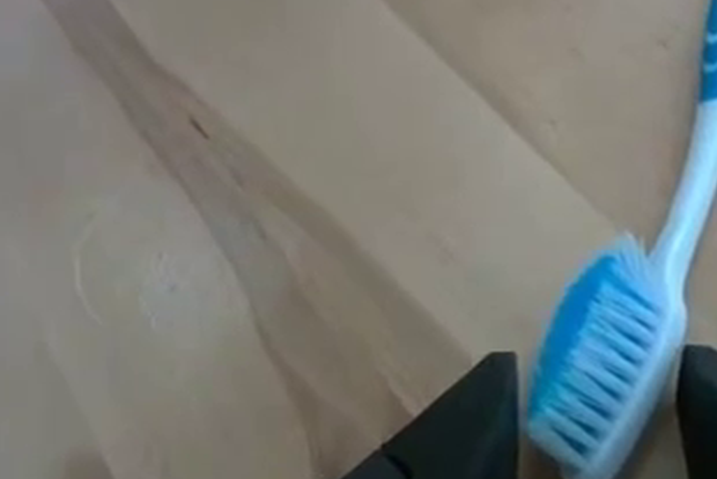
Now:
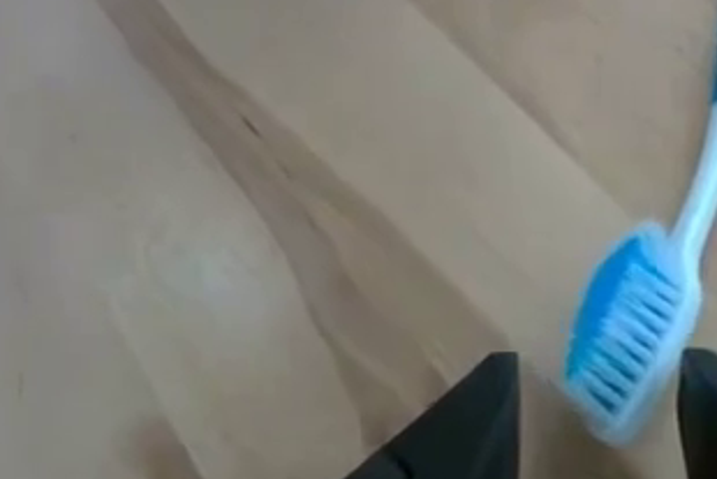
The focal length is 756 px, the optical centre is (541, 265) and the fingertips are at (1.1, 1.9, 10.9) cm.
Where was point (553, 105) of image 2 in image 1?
[526, 103]
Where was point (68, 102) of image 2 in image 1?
[6, 107]
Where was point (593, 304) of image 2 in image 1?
[560, 332]
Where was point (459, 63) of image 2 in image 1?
[425, 59]
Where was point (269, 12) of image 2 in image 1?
[224, 7]
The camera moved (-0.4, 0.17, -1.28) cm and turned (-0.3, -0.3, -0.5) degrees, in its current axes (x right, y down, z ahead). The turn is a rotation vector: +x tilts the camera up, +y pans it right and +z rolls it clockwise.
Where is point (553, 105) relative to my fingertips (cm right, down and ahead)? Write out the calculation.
Match in image 1: (526, 103)
Lens distortion: small
Corrected for the turn = (526, 103) rotated by (0.3, 0.3, 0.5) degrees = (531, 99)
Parallax in x = 531 - 553 = -22 px
Pixels from centre = 531 - 541 = -10 px
Depth = (focal length * move right - pixels from centre * move ahead) / parallax = (756 * (-0.4) - (-10) * (-1.28)) / (-22) = (-302.4 - 12.8) / (-22) = -315.2 / (-22) = 14.3 cm
Right of the camera = (x - centre x) * depth / focal length = (553 - 541) * 14.3 / 756 = 0.2 cm
Down from the camera = (y - centre y) * depth / focal length = (105 - 265) * 14.3 / 756 = -3.0 cm
From the fingertips = (right, down, depth) - fingertips = (0.2, -3.0, 14.3) - (1.1, 1.9, 10.9) = (-0.9, -4.9, 3.4) cm
Between the fingers? no
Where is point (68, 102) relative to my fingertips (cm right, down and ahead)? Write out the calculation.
Match in image 1: (6, 107)
Lens distortion: small
Corrected for the turn = (6, 107) rotated by (0.3, 0.3, 0.5) degrees = (13, 99)
Parallax in x = 13 - 68 = -55 px
Pixels from centre = 13 - 541 = -528 px
Depth = (focal length * move right - pixels from centre * move ahead) / parallax = (756 * (-0.4) - (-528) * (-1.28)) / (-55) = (-302.4 - 675.84) / (-55) = -978.24 / (-55) = 17.8 cm
Right of the camera ≈ -11.3 cm
Down from the camera ≈ -3.9 cm
From the fingertips = (right, down, depth) - fingertips = (-11.3, -3.9, 17.8) - (1.1, 1.9, 10.9) = (-12.4, -5.8, 6.9) cm
Between the fingers? no
